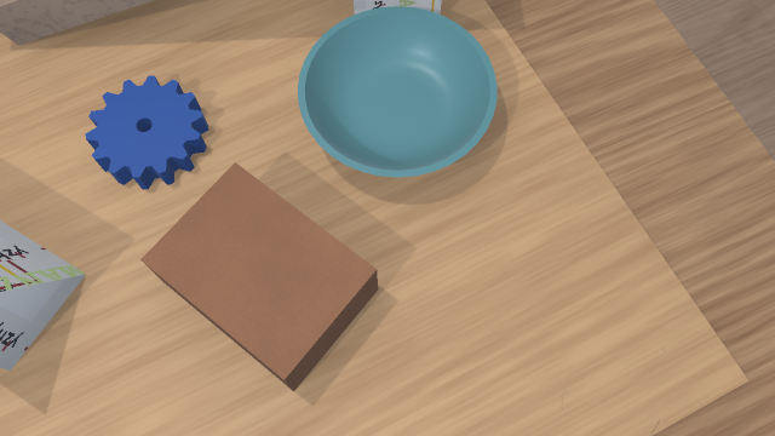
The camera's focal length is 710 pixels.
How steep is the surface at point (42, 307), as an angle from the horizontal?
90°.

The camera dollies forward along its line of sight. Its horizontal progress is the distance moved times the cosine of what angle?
68°.

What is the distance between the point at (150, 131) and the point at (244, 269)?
8.2 centimetres.

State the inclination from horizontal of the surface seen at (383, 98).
0°.

